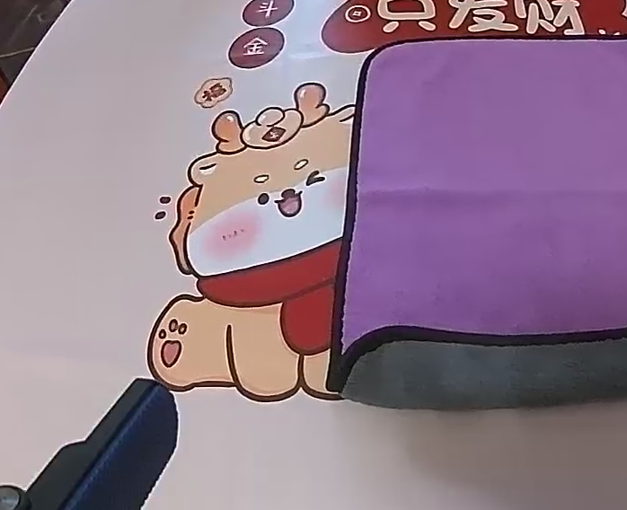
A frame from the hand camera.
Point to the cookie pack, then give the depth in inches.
I can't see the cookie pack here.
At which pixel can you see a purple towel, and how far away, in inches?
<531, 196>, 14.6 inches
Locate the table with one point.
<64, 250>
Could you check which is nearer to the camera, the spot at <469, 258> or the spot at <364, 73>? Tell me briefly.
The spot at <469, 258> is in front.
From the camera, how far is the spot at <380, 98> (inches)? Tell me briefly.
17.5 inches from the camera.
